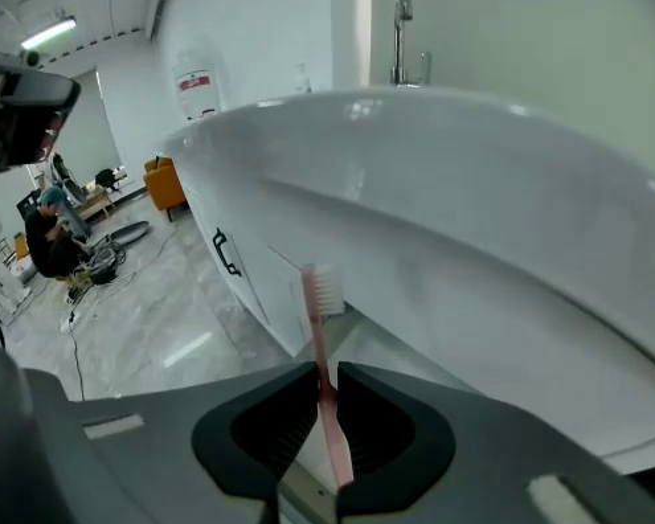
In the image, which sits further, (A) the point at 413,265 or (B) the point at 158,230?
(B) the point at 158,230

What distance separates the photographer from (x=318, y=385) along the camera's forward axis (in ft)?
0.325

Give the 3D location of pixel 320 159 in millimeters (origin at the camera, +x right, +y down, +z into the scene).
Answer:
(-4, -54, 98)

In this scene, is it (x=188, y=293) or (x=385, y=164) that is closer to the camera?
(x=385, y=164)

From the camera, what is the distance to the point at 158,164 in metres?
1.491

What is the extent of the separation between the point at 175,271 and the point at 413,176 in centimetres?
154.5

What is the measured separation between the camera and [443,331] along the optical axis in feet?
0.338

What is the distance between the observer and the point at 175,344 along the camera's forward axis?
79.2cm

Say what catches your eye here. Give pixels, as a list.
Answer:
- pink toothbrush (322, 353)

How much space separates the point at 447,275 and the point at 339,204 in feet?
0.225

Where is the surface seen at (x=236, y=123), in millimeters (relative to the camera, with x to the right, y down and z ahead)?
(-76, -115, 140)

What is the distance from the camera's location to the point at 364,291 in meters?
0.139

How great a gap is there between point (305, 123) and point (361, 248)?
75 millimetres

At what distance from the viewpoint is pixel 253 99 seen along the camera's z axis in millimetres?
803

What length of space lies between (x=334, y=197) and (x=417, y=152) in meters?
0.055

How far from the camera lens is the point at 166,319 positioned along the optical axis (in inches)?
35.37

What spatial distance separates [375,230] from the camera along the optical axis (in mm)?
102

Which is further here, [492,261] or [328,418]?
[328,418]
